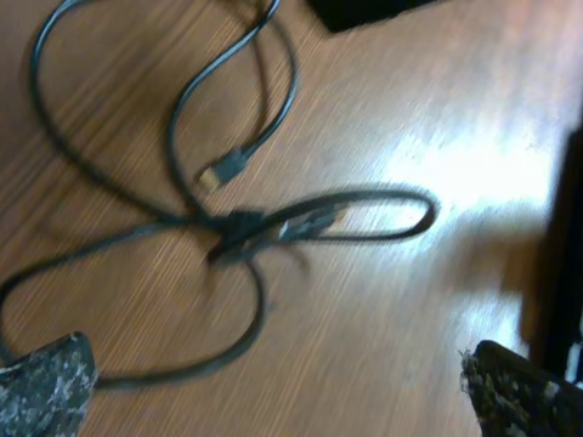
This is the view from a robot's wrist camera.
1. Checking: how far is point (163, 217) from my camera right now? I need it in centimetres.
23.7 cm
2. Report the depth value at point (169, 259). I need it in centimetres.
23.1 cm
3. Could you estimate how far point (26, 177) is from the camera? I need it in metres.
0.225 m
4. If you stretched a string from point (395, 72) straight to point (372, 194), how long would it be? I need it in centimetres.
10.8 cm
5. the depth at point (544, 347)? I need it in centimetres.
27.2 cm
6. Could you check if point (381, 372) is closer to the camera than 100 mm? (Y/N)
N
